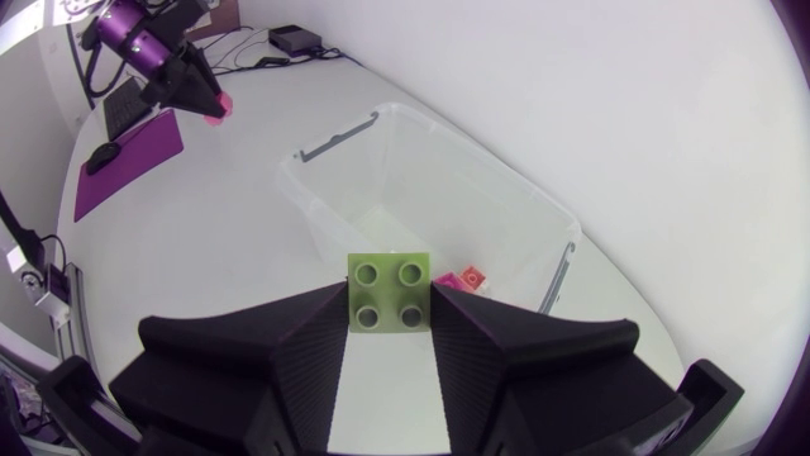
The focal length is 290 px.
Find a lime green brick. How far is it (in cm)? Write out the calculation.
Pixel: (389, 294)
Endpoints: (389, 253), (389, 332)
Apparent size = 332 - 253 = 79 px
True size ≈ 3.0 cm
Distance = focal length · true size / apparent size = 290 · 3.0 / 79 = 11.0 cm
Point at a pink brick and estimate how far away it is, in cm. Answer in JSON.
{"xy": [471, 278], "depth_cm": 38.6}
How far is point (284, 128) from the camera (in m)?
0.57
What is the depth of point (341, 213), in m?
0.40
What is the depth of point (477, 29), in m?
0.48
